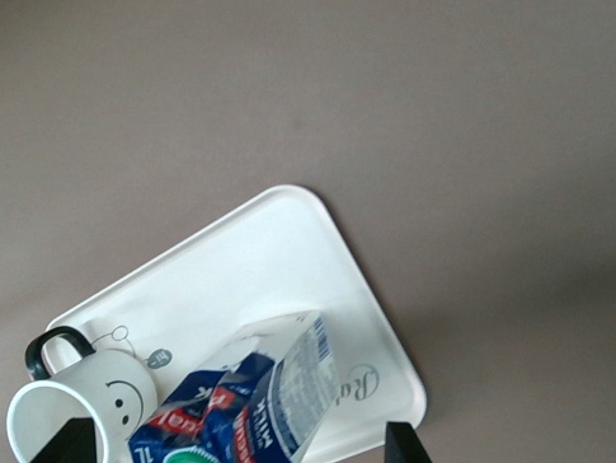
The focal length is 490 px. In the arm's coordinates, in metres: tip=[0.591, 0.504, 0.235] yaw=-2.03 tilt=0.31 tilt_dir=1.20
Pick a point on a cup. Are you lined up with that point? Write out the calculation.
Cup: pixel (109, 387)
Spot straight below the gripper: (350, 290)
Error right in the picture ≈ -0.184 m
Error up in the picture ≈ -0.079 m
Picture right, in the arm's axes = (cos(yaw), sin(yaw)) = (cos(-2.03), sin(-2.03)) = (-0.443, -0.896)
Picture up, in the arm's axes = (-sin(yaw), cos(yaw)) = (0.896, -0.443)
Move = error right × picture right + error up × picture up = -0.184 × (-0.443, -0.896) + (-0.079) × (0.896, -0.443) = (0.011, 0.200) m
Goal = tip + move = (0.591, 0.504) + (0.011, 0.200) = (0.602, 0.704) m
Distance to move = √(0.011² + 0.200²) = 0.200 m
Lined up (within 0.02 m)? 0.200 ≥ 0.02, so no
